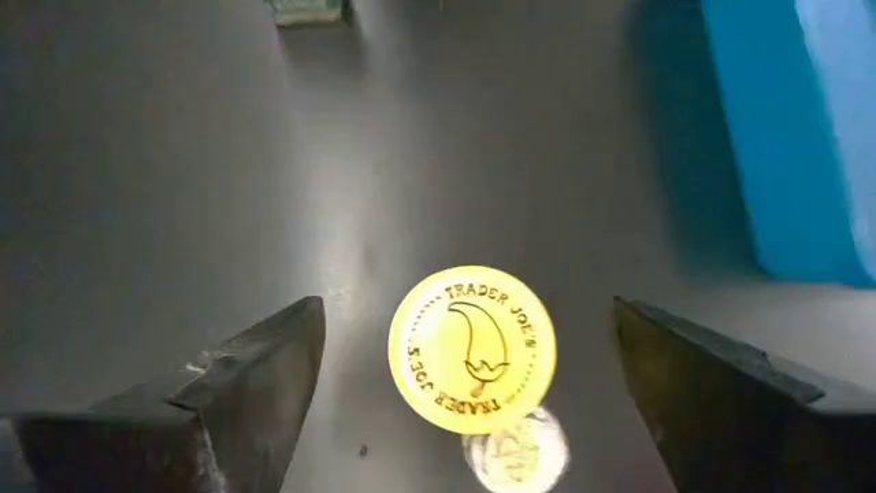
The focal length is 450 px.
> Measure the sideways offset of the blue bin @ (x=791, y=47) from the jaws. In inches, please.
Roughly 5.9 inches to the right.
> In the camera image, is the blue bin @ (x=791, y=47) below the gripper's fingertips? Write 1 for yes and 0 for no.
0.
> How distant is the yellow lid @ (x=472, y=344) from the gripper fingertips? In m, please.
That's about 0.019 metres.
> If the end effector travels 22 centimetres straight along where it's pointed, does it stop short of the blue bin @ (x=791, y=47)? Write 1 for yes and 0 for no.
0
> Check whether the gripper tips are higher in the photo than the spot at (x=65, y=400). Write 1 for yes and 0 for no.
1.
